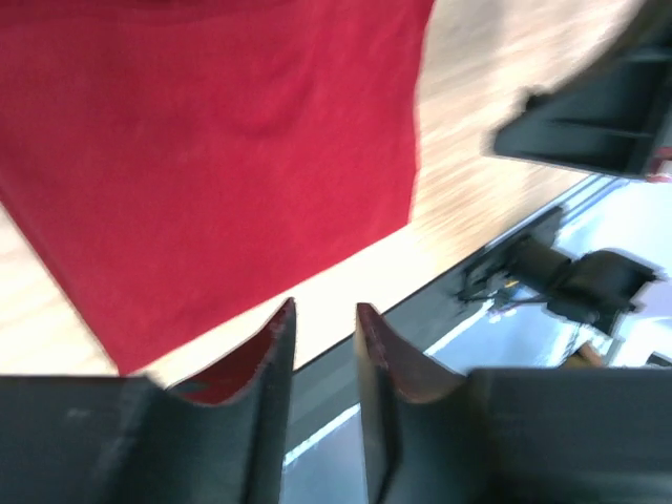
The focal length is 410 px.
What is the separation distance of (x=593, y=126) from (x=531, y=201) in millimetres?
293

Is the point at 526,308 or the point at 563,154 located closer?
the point at 563,154

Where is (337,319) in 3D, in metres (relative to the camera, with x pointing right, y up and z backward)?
(0.000, -0.060, -0.380)

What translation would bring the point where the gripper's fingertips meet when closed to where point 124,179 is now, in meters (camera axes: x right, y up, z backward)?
(-0.100, 0.055, -0.050)

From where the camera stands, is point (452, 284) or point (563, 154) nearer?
point (563, 154)

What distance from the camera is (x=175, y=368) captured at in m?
0.29

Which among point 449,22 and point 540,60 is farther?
point 540,60

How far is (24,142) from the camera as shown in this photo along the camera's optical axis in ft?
0.56

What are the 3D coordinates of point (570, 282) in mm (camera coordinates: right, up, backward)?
(254, -31, -444)

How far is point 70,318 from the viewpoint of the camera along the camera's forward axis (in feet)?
0.75

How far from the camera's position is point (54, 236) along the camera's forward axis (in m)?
0.20

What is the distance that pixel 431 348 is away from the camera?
1.701ft

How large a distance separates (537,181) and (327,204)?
12.80 inches

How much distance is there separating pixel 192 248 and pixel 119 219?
44mm

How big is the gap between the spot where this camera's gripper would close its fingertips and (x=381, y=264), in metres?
0.23

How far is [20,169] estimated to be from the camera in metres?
0.17

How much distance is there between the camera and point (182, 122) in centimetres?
20.1

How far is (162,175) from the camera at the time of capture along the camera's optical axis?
0.21 metres

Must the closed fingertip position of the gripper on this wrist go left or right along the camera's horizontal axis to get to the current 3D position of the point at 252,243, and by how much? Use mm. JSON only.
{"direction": "left", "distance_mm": 50}

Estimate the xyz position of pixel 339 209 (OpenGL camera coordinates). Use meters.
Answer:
(0.002, 0.032, -0.293)

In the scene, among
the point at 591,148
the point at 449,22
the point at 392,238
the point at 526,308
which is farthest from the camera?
the point at 526,308

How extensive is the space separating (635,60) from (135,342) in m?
0.32

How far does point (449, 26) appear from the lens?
0.965 ft

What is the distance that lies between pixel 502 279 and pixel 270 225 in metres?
0.37

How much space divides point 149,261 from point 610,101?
26.8 cm

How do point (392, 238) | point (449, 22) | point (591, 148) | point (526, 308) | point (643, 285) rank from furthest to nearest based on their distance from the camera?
point (526, 308)
point (643, 285)
point (392, 238)
point (449, 22)
point (591, 148)

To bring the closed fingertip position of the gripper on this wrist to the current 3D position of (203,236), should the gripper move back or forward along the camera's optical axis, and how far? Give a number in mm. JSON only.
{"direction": "forward", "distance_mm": 89}
